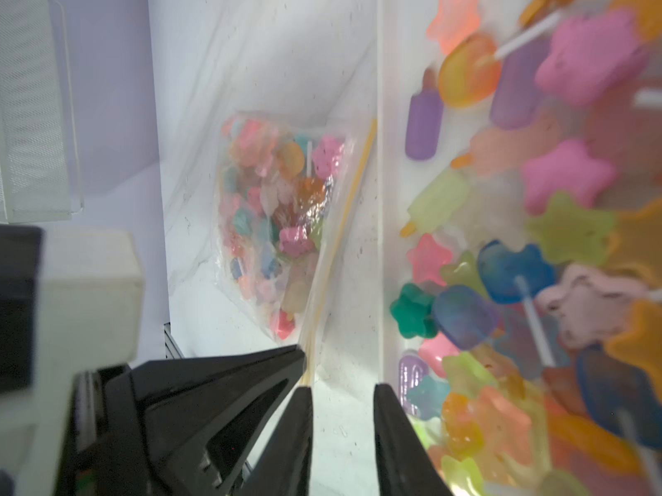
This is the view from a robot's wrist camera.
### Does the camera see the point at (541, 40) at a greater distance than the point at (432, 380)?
No

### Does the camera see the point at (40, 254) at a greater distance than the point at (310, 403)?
No

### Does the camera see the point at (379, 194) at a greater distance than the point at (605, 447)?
Yes

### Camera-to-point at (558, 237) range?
About 8.0 centimeters

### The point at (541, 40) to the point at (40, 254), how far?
About 15.1 centimeters

